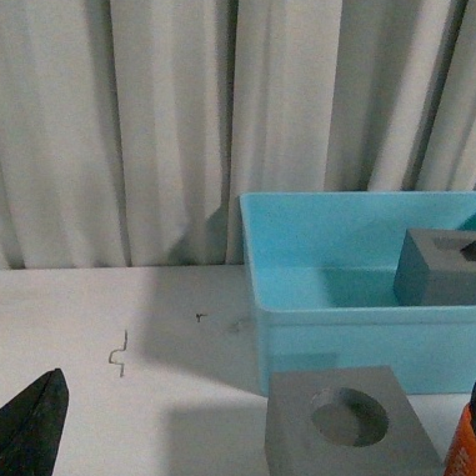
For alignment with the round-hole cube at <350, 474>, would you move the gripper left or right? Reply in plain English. Right, I think.
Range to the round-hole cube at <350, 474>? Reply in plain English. I'd say 0.29 m.
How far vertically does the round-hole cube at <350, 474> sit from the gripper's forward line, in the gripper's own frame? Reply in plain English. Roughly 0.17 m down.
